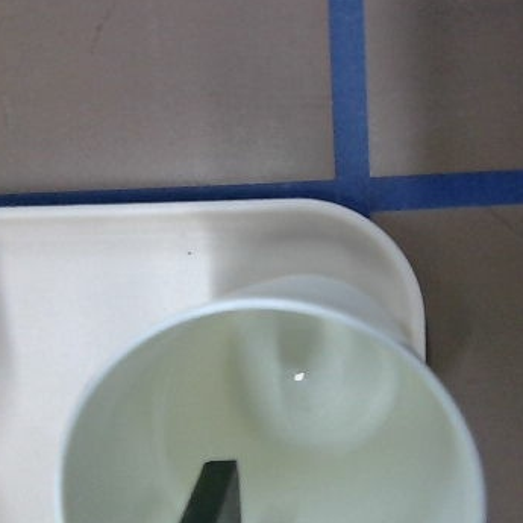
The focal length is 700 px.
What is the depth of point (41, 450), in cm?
21.4
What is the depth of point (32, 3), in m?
0.198
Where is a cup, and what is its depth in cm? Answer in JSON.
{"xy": [290, 378], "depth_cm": 20.8}
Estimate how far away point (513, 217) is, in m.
0.202
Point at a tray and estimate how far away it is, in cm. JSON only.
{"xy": [23, 296], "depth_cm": 20.7}
